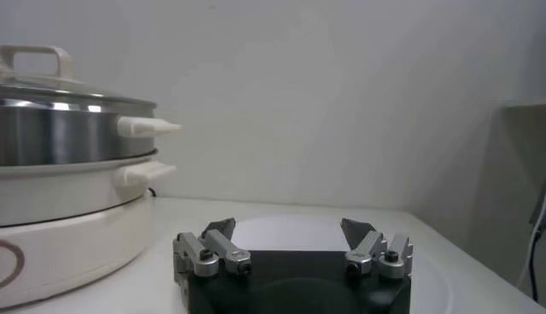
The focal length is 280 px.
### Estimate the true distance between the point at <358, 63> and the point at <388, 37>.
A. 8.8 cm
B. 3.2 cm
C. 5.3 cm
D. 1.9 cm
A

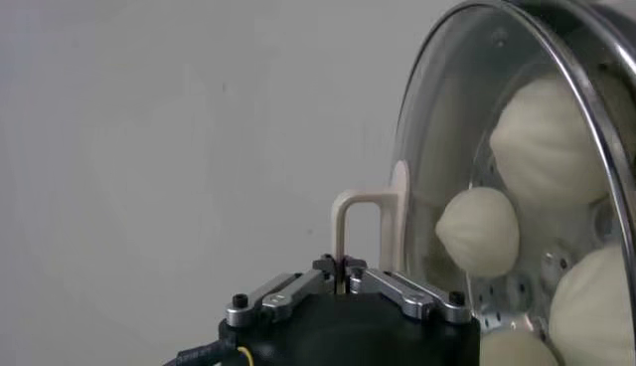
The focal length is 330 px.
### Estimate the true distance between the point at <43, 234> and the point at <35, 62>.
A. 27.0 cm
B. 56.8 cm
A

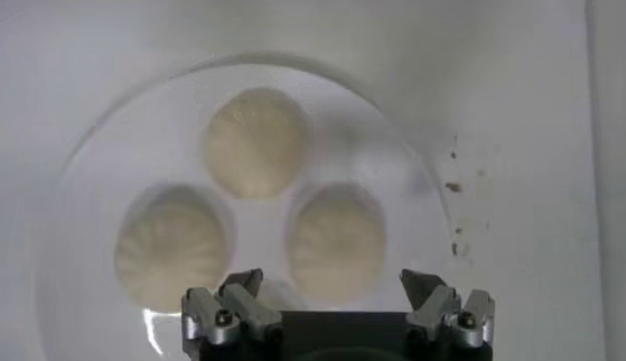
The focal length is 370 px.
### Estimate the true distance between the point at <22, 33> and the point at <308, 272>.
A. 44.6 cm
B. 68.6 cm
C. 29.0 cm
C

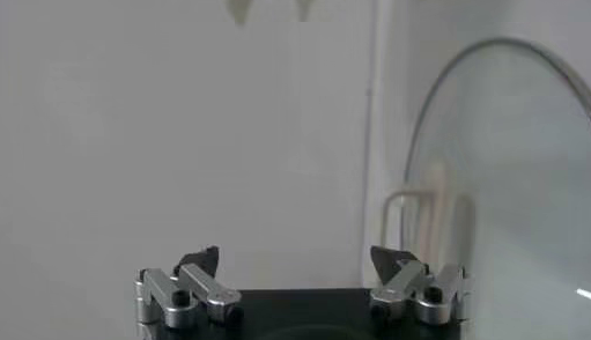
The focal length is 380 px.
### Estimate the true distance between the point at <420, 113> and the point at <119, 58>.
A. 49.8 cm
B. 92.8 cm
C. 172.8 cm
A

